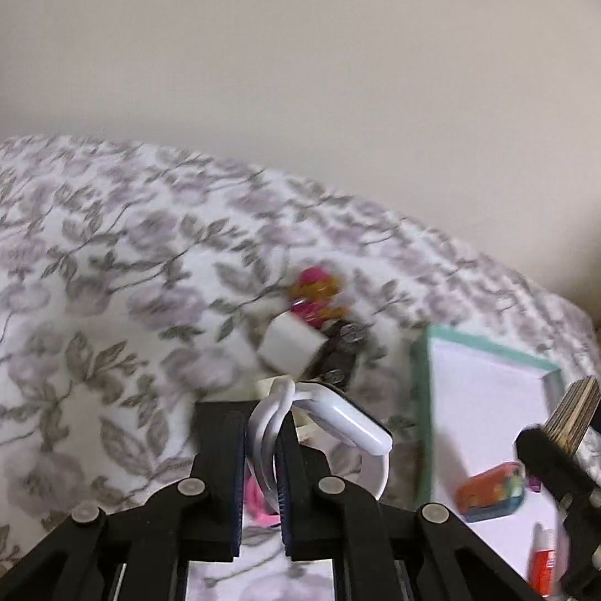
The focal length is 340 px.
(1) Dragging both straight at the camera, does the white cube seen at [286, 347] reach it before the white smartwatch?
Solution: No
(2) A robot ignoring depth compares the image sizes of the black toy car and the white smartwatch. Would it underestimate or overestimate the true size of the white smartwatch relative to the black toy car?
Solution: Overestimate
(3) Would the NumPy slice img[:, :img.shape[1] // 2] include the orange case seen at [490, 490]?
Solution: No
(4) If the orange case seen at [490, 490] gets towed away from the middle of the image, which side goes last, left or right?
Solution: Left
